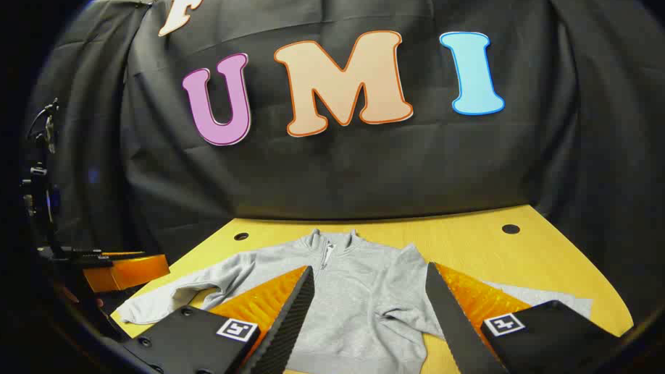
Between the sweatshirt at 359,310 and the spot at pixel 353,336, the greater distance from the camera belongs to the sweatshirt at 359,310.
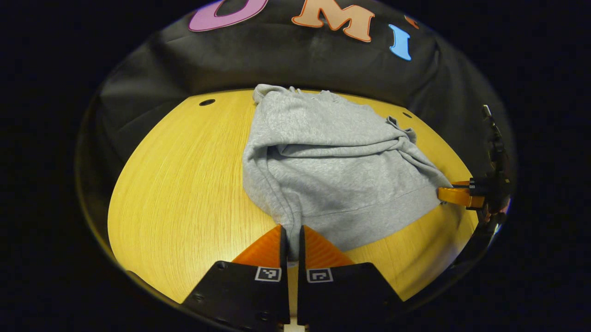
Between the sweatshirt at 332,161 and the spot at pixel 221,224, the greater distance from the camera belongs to the sweatshirt at 332,161.
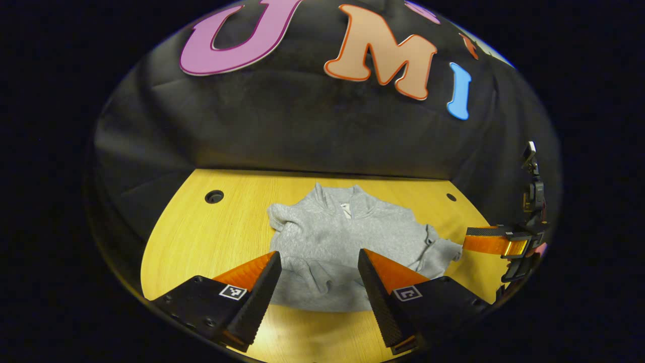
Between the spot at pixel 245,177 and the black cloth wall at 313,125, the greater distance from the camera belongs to the spot at pixel 245,177.
